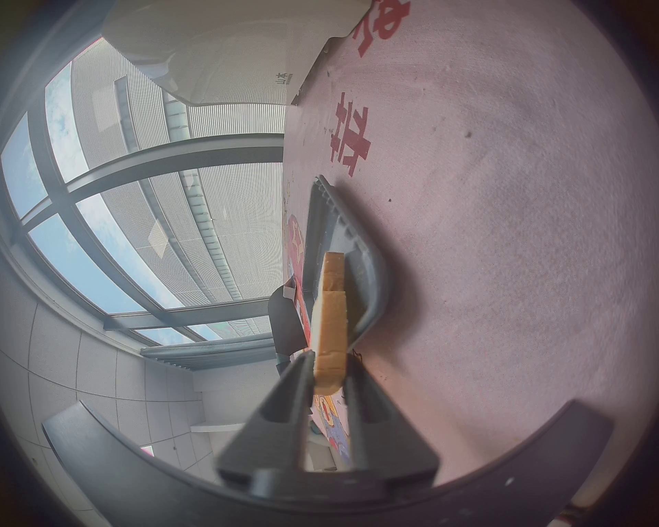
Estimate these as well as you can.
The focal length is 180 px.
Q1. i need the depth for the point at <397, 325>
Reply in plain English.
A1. The point at <397, 325> sits about 7.4 cm away.

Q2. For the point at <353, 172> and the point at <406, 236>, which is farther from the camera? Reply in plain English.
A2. The point at <353, 172> sits farther back.

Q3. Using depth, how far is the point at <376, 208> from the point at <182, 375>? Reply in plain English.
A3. Roughly 403.3 cm.

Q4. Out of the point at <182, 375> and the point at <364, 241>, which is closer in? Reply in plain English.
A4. Closer: the point at <364, 241>

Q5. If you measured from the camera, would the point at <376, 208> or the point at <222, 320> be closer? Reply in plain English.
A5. The point at <376, 208>, I think.

